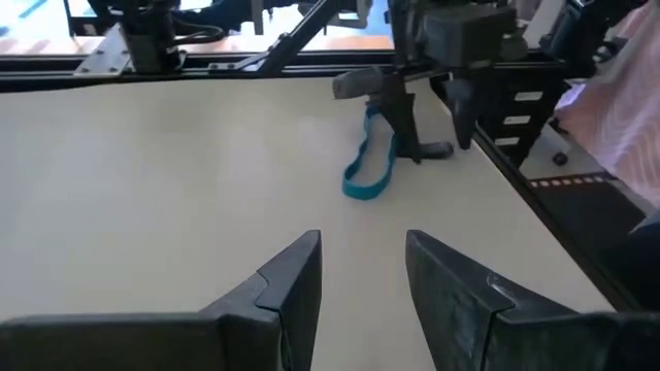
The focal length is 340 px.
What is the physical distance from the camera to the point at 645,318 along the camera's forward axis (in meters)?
0.035

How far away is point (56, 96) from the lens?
1.249ft

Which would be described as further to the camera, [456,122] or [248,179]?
[456,122]

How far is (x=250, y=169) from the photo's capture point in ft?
1.029

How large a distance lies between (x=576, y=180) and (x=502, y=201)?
1721mm

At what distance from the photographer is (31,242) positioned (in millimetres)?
239

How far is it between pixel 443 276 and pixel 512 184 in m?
0.288

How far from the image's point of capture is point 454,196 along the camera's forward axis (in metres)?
0.305

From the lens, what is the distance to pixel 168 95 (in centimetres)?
39.9

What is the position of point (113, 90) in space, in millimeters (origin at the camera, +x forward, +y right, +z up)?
(399, -264, 119)

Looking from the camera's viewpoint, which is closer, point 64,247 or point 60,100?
point 64,247

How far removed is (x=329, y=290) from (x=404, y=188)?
4.99 inches

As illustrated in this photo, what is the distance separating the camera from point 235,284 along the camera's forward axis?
22.6 cm

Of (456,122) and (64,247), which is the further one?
(456,122)

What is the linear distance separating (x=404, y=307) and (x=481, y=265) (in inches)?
6.15

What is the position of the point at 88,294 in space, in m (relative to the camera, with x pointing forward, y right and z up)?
(0.214, -0.159, -0.068)

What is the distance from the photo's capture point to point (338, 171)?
1.048 feet

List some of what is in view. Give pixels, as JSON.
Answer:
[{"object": "teal rubber band", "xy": [367, 169]}]
